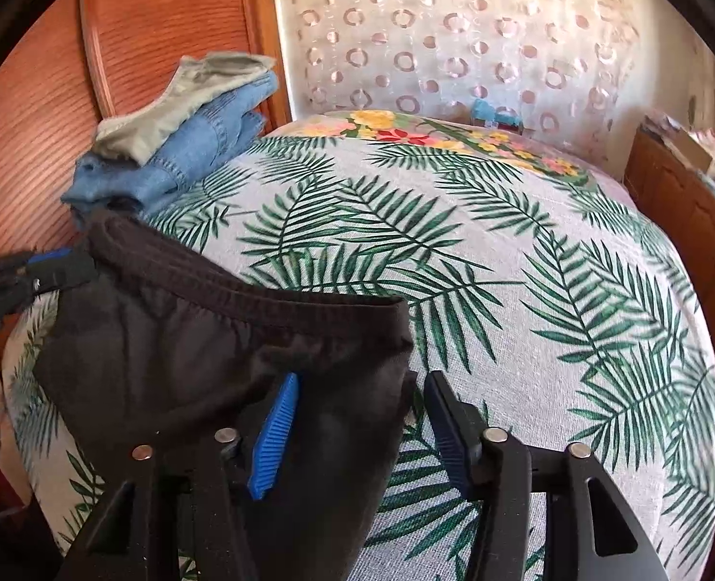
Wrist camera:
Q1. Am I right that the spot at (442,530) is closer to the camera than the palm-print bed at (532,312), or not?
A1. yes

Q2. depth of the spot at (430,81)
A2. ~158.6 cm

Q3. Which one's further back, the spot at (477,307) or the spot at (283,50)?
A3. the spot at (283,50)

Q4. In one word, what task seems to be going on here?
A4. Folding

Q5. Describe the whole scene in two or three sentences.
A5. Black grippers with blue ridged pads reach over a bed-like surface covered in white fabric with a green palm-leaf print, where a dark brown garment with a gathered waistband lies. A stack of folded clothes, with blue denim under a beige-green piece, sits at the upper left next to reddish-brown wood. In the background are a floral-patterned fabric, a pale curtain with circle patterns, and a wooden cabinet on the right.

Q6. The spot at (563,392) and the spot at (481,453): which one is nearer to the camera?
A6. the spot at (481,453)

